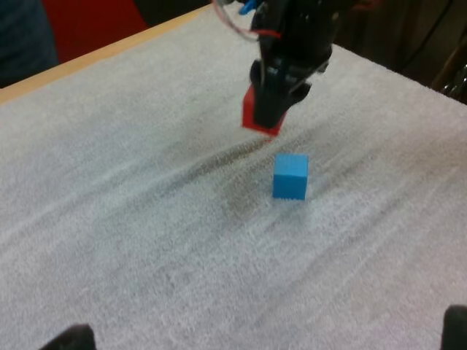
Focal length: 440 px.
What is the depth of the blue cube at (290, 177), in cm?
52.6
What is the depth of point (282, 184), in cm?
51.4
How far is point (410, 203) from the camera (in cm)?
50.6
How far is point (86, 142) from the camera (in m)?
0.613
